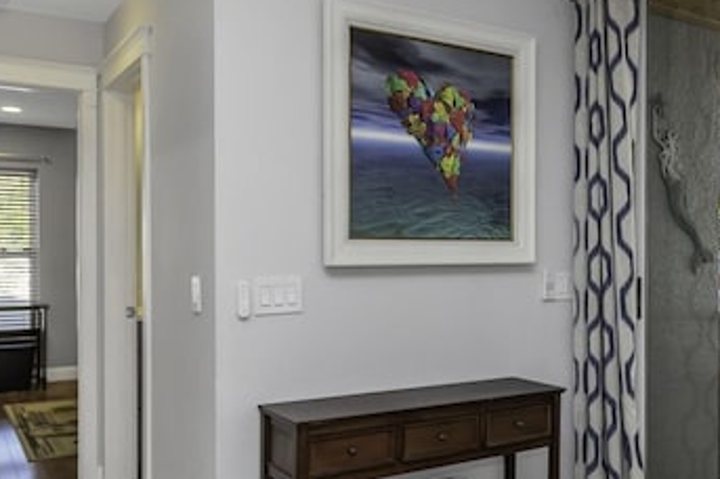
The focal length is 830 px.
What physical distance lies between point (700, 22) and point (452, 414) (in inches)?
71.3

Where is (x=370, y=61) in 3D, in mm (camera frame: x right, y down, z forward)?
(45, -636, 3029)

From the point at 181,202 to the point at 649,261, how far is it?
73.2 inches

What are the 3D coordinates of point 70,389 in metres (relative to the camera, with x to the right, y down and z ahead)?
(-2.52, 1.33, 7.70)

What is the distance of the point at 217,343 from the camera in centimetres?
280

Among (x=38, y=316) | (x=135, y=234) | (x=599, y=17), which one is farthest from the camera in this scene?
(x=38, y=316)

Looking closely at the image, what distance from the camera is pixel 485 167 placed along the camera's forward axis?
10.7 ft

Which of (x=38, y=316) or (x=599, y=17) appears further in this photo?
(x=38, y=316)

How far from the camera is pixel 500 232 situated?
3.29 metres

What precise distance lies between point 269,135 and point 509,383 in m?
1.29

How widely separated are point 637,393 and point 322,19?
190 cm

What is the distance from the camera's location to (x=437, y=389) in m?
3.05

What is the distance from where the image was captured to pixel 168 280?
10.8 ft

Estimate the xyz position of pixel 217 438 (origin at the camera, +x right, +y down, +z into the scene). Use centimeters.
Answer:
(-46, 66, 281)

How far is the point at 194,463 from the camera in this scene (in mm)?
3029

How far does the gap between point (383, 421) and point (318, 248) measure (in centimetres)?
65

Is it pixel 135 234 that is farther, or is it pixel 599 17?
pixel 135 234

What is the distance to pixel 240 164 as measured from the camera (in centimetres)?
282

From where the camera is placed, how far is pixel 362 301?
3036mm

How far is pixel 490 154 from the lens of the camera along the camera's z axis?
3273 millimetres

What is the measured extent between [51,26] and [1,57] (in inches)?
11.4

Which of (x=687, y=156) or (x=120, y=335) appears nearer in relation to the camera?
(x=687, y=156)

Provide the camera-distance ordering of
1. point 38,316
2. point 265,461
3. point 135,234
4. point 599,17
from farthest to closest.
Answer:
point 38,316
point 135,234
point 599,17
point 265,461
